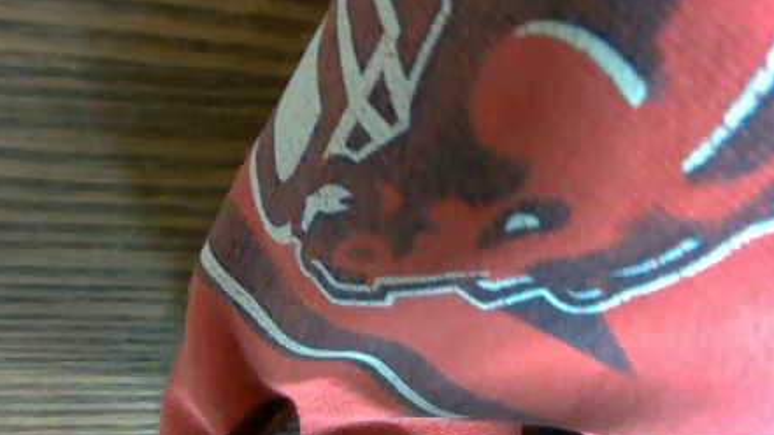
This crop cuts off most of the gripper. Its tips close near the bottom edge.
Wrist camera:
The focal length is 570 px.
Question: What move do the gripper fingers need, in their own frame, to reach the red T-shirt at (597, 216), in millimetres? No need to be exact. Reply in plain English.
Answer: 24 millimeters right, 42 millimeters up and 5 millimeters back in the gripper frame.

